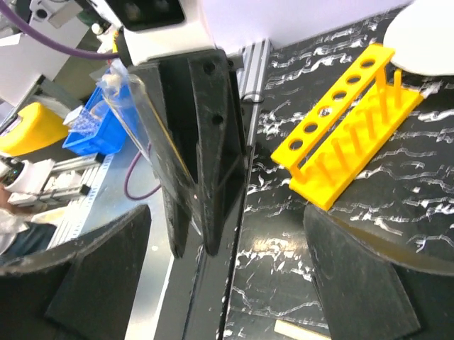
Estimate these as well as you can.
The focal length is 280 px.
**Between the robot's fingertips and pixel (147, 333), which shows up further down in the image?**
pixel (147, 333)

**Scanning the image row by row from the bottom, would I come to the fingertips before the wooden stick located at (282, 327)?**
no

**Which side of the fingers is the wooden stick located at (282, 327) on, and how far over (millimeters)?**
right by 70

